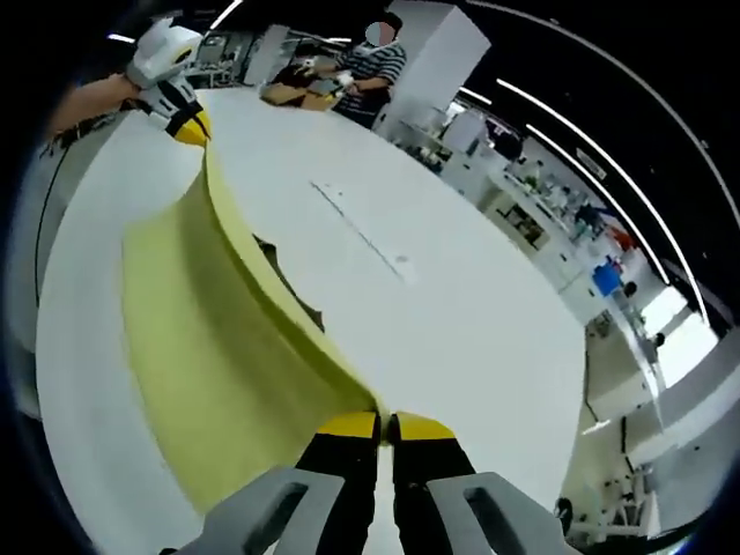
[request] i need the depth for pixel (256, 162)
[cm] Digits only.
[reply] 41.9
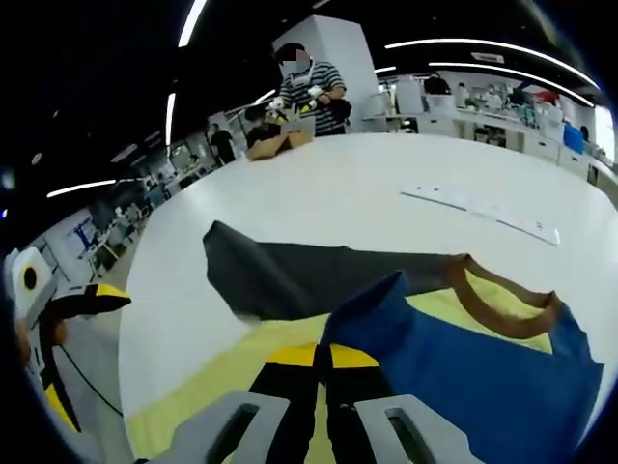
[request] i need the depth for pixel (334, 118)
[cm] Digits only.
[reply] 121.9
